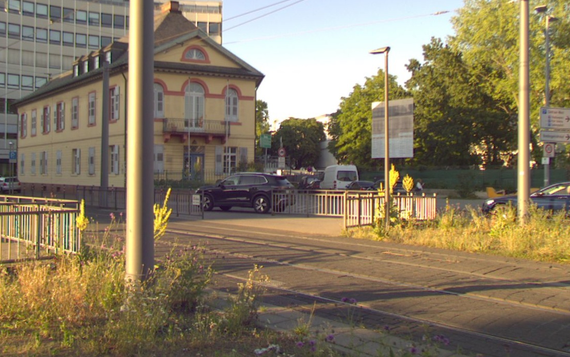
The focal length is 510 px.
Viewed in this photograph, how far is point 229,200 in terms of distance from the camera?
21.2 meters

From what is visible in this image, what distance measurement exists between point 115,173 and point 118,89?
576 centimetres

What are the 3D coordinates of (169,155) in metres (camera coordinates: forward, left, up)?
(35.26, 8.06, 1.54)

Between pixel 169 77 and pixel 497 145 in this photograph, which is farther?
pixel 497 145

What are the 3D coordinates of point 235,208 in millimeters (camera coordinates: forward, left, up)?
(21216, 2053, -1207)

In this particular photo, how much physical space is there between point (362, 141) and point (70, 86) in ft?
159

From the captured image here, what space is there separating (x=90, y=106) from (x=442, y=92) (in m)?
39.8

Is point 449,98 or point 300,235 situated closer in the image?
point 300,235

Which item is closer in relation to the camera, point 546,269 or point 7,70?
point 546,269

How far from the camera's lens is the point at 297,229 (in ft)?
47.2

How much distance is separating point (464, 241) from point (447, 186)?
39190 mm

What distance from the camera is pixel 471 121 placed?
56.3m

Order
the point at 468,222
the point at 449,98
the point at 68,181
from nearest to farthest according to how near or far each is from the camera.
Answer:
the point at 468,222 < the point at 68,181 < the point at 449,98

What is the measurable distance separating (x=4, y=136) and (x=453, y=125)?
178 ft

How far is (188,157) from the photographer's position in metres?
36.1

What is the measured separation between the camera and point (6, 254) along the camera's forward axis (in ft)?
29.1

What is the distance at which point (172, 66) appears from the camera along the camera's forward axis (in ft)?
115

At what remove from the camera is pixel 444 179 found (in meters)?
51.1

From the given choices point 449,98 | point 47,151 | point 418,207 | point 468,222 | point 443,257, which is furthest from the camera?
point 449,98

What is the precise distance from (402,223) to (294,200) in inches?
251

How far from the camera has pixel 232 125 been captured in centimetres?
3740

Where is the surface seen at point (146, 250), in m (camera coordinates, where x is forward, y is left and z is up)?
(10.17, 2.80, -1.41)

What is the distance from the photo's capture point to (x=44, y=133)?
46.2 m
